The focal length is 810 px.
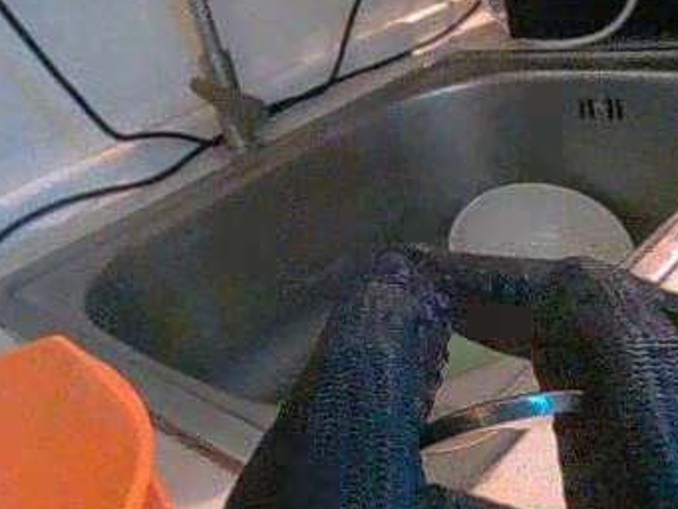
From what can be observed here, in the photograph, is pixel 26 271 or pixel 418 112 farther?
pixel 418 112

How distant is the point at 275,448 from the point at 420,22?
867 mm

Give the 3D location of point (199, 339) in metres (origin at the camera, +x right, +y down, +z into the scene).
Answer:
(-0.104, 0.064, 0.626)

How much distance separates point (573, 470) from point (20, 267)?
554mm

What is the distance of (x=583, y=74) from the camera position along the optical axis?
683 millimetres

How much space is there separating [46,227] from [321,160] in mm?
225

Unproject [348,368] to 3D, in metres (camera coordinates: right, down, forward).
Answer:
(0.001, 0.011, 0.077)

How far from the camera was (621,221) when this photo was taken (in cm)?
69.7

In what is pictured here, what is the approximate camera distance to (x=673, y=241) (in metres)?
0.381

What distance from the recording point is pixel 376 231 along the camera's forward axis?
2.465 feet

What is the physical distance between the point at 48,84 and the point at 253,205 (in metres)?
0.179

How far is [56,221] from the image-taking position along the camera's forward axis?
645mm

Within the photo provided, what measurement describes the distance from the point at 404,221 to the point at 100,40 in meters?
0.307

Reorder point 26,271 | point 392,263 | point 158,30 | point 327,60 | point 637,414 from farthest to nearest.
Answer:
point 327,60 > point 158,30 > point 26,271 > point 392,263 > point 637,414

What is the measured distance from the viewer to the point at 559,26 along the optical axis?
764 mm

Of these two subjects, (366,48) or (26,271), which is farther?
(366,48)

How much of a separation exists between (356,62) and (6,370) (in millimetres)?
592

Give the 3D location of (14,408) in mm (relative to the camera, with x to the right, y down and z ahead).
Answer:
(-121, 58, 315)

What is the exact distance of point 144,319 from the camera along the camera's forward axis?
0.575 m

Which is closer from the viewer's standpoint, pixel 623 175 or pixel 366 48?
pixel 623 175

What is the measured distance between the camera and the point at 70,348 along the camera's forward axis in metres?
0.310

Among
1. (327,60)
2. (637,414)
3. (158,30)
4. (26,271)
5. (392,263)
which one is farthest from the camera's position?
(327,60)

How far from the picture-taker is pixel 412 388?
78 mm
